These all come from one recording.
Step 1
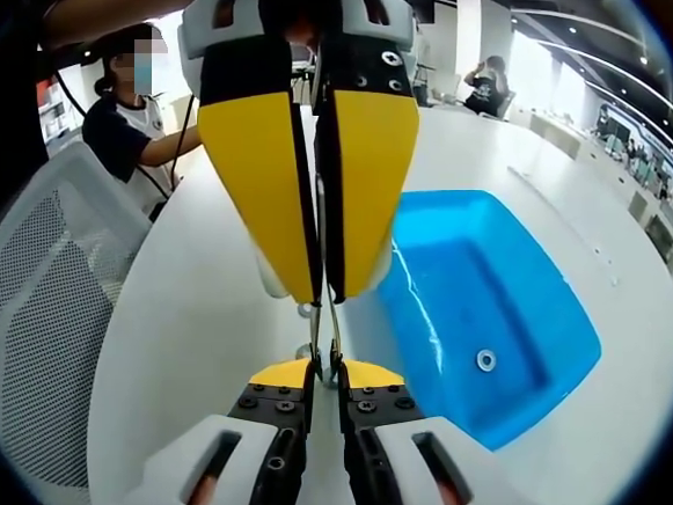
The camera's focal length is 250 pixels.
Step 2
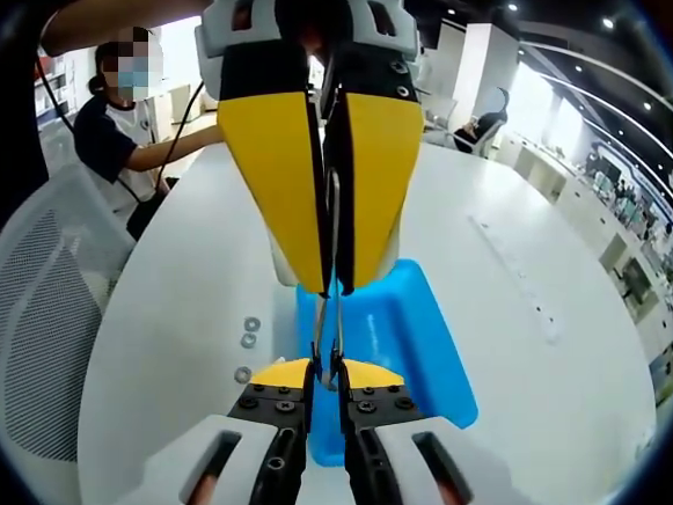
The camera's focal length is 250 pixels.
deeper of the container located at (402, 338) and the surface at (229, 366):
container located at (402, 338)
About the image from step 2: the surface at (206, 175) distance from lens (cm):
41.3
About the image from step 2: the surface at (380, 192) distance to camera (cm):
5.4
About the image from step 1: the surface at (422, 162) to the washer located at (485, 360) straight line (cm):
29.5
